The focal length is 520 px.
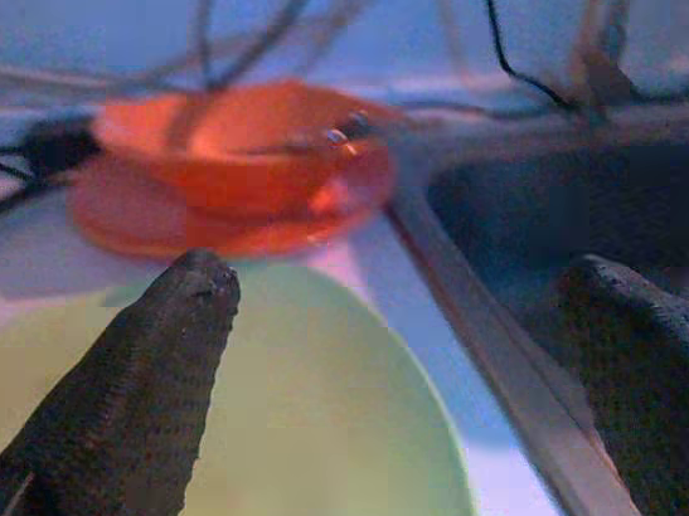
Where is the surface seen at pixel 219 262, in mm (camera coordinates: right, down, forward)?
(-23, 1, 95)

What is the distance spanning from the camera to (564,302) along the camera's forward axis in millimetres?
96

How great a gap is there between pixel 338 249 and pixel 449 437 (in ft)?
0.488

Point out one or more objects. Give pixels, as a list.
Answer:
- green plate [272,434]

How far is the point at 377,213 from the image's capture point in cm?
33.8

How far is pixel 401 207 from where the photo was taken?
346 mm

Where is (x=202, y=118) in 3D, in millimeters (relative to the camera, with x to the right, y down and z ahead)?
(-105, -103, 375)

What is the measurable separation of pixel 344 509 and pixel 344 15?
42.4 cm

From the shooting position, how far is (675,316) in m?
0.072

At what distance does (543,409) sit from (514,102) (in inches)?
15.87

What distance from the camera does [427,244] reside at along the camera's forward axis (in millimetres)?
308

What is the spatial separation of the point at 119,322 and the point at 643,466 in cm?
7.8

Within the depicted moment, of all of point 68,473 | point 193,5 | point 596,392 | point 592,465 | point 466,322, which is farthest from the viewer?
point 193,5

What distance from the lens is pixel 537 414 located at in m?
0.196

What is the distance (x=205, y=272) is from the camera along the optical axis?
90 millimetres

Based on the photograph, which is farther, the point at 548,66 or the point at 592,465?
the point at 548,66

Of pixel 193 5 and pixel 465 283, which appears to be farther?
pixel 193 5

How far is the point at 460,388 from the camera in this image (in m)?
0.210
